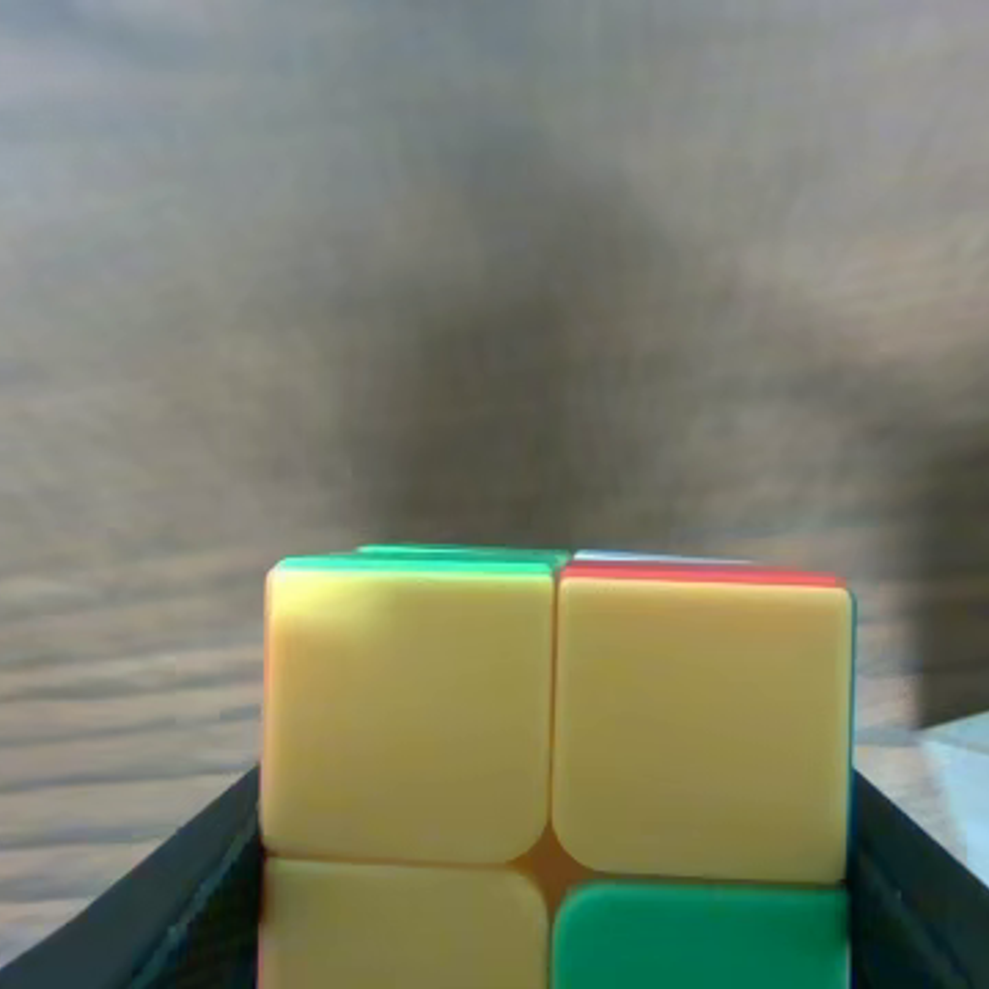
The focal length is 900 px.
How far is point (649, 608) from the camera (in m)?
0.076
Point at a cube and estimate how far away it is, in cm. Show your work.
Location: (372, 924)
Edge pixels: (265, 924), (545, 924)
Span in pixels = 545 - 265 = 280 px
Real span ≈ 2.5 cm
Distance from the camera = focal length · real span / span in pixels = 900 · 2.5 / 280 = 8.0 cm
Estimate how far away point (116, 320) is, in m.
0.221
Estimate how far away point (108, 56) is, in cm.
23.4
